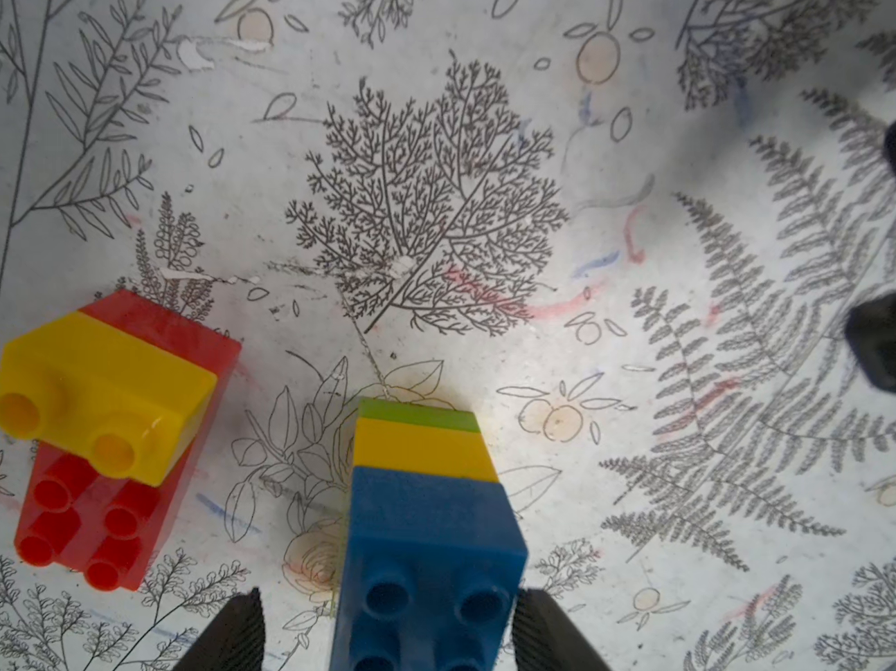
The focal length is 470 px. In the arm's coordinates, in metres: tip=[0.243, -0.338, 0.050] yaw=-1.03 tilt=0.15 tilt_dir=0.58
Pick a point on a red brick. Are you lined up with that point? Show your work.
Red brick: pixel (97, 526)
Spot straight below the gripper: (382, 611)
Gap right in the picture ≈ -0.068 m
Gap up in the picture ≈ 0.006 m
Picture right, in the arm's axes = (cos(yaw), sin(yaw)) = (cos(-1.03), sin(-1.03)) = (0.515, -0.857)
Picture up, in the arm's axes = (-sin(yaw), cos(yaw)) = (0.857, 0.515)
Move = gap right × picture right + gap up × picture up = -0.068 × (0.515, -0.857) + 0.006 × (0.857, 0.515) = (-0.030, 0.061) m
Target = tip + move = (0.243, -0.338) + (-0.030, 0.061) = (0.213, -0.277) m
Length of the move = √((-0.030)² + 0.061²) = 0.068 m
Lined up (within 0.02 m)? 0.068 ≥ 0.02, so no
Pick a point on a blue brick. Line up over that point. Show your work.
Blue brick: pixel (428, 575)
Spot straight below the gripper: (382, 611)
Gap right in the picture ≈ 0.009 m
Gap up in the picture ≈ 0.018 m
Picture right, in the arm's axes = (cos(yaw), sin(yaw)) = (cos(-1.03), sin(-1.03)) = (0.515, -0.857)
Picture up, in the arm's axes = (-sin(yaw), cos(yaw)) = (0.857, 0.515)
Move = gap right × picture right + gap up × picture up = 0.009 × (0.515, -0.857) + 0.018 × (0.857, 0.515) = (0.020, 0.002) m
Target = tip + move = (0.243, -0.338) + (0.020, 0.002) = (0.263, -0.336) m
Length of the move = √(0.020² + 0.002²) = 0.02010 m
Lined up to begin with (within 0.02 m)? 0.02010 ≥ 0.02, so no
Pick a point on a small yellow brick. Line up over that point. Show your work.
Small yellow brick: pixel (421, 452)
Spot straight below the gripper: (382, 611)
Gap right in the picture ≈ 0.009 m
Gap up in the picture ≈ 0.025 m
Picture right, in the arm's axes = (cos(yaw), sin(yaw)) = (cos(-1.03), sin(-1.03)) = (0.515, -0.857)
Picture up, in the arm's axes = (-sin(yaw), cos(yaw)) = (0.857, 0.515)
Move = gap right × picture right + gap up × picture up = 0.009 × (0.515, -0.857) + 0.025 × (0.857, 0.515) = (0.026, 0.005) m
Target = tip + move = (0.243, -0.338) + (0.026, 0.005) = (0.269, -0.333) m
Length of the move = √(0.026² + 0.005²) = 0.026 m
Lined up to begin with (within 0.02 m)? 0.026 ≥ 0.02, so no
